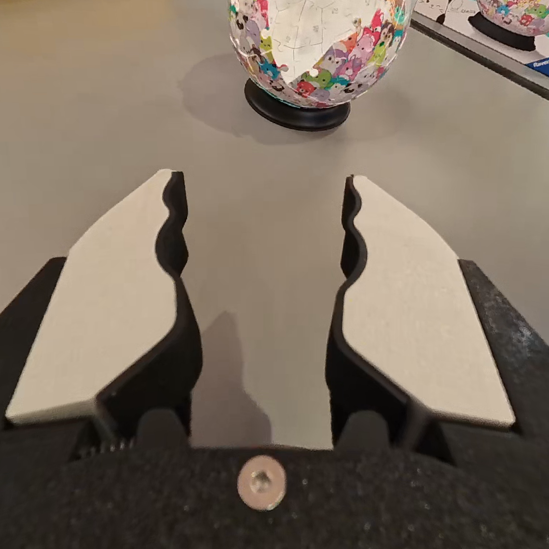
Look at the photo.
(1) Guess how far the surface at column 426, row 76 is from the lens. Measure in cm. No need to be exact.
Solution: 37 centimeters
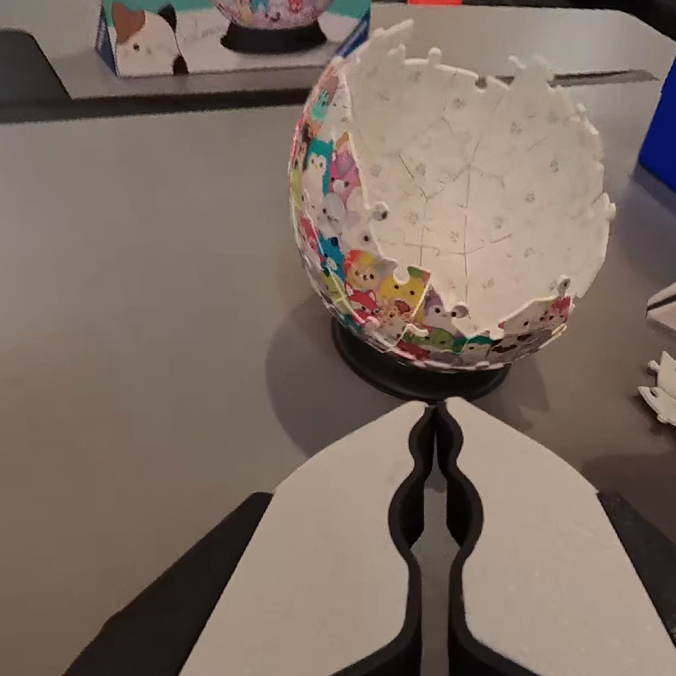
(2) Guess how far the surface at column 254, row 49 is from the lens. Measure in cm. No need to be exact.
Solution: 46 centimeters
